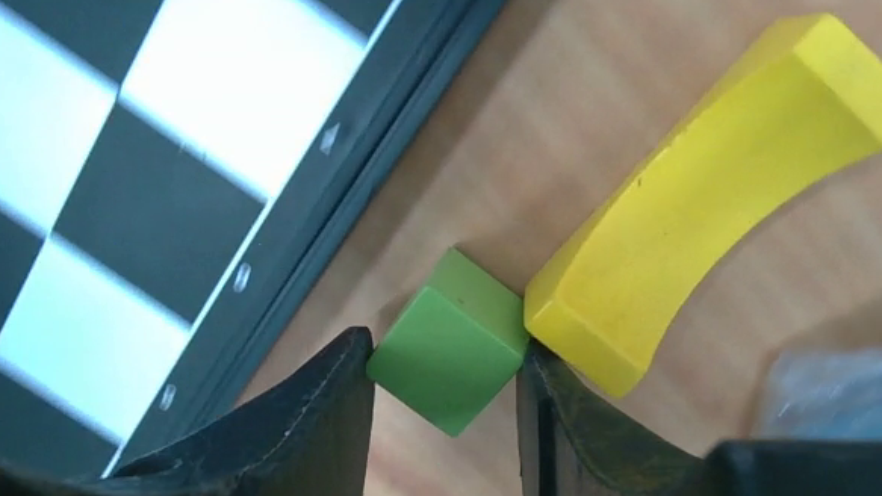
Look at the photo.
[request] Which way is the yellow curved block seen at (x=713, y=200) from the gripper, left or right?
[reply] right
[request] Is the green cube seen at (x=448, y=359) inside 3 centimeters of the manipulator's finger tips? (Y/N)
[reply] Y
